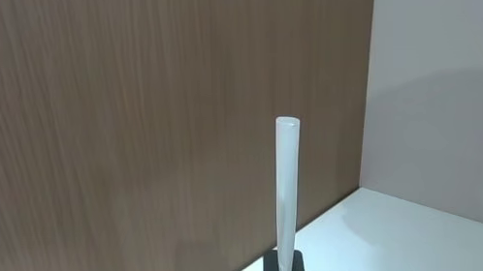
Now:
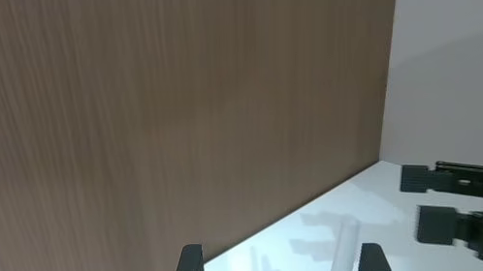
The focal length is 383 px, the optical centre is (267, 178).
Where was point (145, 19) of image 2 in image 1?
[125, 86]
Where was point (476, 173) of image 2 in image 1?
moved
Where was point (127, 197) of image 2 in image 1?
[110, 255]
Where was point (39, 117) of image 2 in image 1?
[20, 192]
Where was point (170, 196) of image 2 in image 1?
[153, 248]
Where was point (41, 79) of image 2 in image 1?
[21, 156]
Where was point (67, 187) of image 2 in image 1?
[49, 253]
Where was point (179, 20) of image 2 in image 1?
[158, 82]
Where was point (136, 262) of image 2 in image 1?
out of view
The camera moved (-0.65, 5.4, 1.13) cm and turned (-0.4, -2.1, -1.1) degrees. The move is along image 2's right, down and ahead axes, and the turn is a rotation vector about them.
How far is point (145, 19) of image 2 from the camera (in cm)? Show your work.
Match in image 1: (125, 86)
Lens distortion: small
Corrected for the turn = (125, 86) rotated by (0.4, 2.1, 1.1) degrees = (142, 82)
Disparity in y = 82 - 19 = 63 px
Pixels from centre = 82 - 178 = -96 px
Depth = (focal length * move down - pixels from centre * move ahead) / disparity = (383 * 5.4 - (-96) * 1.13) / 63 = (2068.2 - (-108.48)) / 63 = 2176.68 / 63 = 34.6 cm
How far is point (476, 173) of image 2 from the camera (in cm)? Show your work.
Match in image 1: it moved, so can't triangulate
Depth ≈ 24.6 cm
